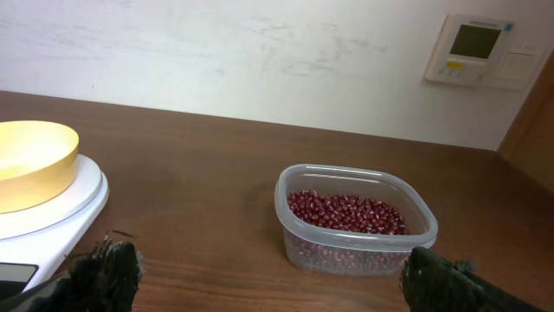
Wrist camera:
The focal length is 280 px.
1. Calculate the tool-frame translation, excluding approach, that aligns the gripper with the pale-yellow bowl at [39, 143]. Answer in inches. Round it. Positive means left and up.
(11, -2)
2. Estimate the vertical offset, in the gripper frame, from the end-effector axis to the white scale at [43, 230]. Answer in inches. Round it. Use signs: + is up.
-4
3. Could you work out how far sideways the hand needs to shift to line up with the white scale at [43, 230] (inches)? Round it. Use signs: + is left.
9
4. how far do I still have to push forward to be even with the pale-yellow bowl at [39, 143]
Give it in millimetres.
225
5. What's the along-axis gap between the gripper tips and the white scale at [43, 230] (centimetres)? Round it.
14
